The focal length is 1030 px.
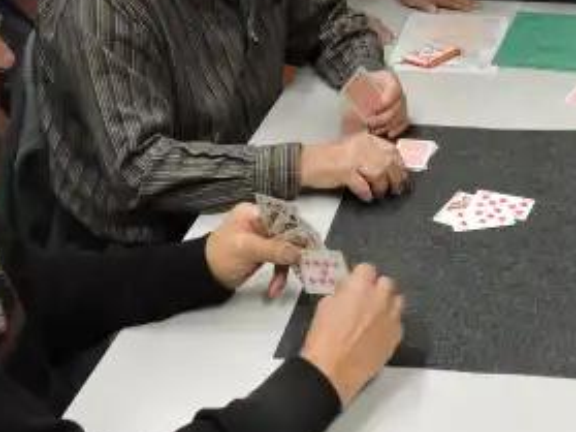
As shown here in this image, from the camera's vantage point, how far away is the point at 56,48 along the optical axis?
1.71m

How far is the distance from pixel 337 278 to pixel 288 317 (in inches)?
3.2

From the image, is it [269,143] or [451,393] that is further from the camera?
[269,143]

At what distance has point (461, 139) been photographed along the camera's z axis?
5.88 ft

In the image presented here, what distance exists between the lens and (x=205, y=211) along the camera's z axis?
165 centimetres

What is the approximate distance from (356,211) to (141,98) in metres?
0.38

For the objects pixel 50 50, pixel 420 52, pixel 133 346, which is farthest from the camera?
pixel 420 52

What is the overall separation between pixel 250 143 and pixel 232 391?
66 cm

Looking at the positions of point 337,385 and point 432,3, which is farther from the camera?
point 432,3

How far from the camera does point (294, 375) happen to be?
1137mm

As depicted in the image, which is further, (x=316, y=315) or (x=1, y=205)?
(x=1, y=205)

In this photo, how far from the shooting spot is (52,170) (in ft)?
5.90

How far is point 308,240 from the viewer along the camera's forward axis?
1.43 m

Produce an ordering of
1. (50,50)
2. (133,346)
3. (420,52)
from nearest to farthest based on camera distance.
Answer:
(133,346) < (50,50) < (420,52)

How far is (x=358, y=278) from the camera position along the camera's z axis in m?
1.27

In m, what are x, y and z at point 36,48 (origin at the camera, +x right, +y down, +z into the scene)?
(-0.41, -0.27, 1.76)

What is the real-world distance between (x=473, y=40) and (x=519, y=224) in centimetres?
80

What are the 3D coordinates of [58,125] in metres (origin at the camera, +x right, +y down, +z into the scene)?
(-0.37, -0.15, 1.77)

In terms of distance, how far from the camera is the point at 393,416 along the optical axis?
46.5 inches

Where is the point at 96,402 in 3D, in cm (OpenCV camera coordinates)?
(-22, 21, 125)

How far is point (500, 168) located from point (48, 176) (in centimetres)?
76

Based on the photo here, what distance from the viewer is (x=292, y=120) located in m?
1.93

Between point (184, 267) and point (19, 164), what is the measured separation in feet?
1.72
